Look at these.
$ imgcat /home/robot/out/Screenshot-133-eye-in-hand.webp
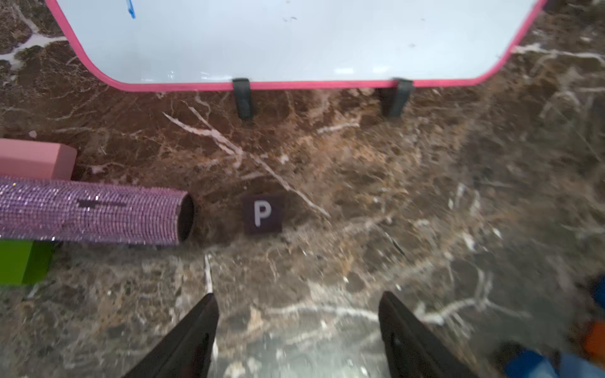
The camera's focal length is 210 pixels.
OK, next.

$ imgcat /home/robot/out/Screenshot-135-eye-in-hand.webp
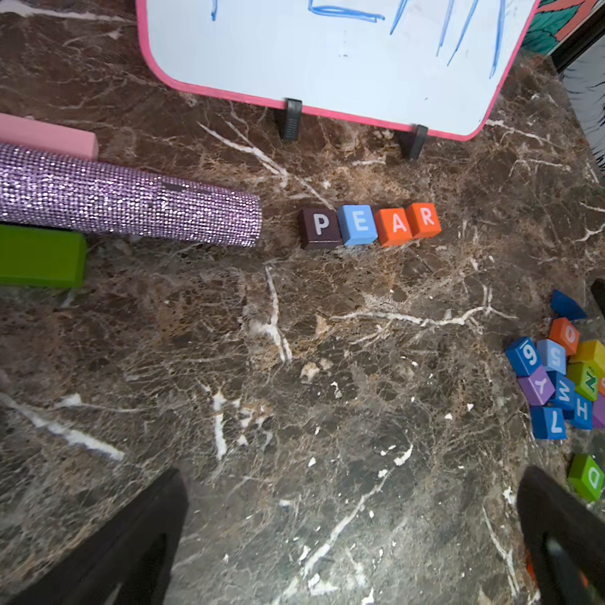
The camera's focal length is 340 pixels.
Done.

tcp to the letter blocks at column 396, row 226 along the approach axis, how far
24.9 centimeters
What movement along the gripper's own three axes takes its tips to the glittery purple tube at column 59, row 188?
left by 15.9 centimeters, up by 5.3 centimeters and forward by 12.7 centimeters
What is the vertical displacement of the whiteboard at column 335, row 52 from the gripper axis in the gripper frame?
up by 12.8 centimeters
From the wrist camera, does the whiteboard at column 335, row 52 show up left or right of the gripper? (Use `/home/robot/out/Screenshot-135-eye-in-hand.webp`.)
left
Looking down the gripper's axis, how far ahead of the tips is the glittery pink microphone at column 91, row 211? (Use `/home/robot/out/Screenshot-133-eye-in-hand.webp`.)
5.1 centimeters
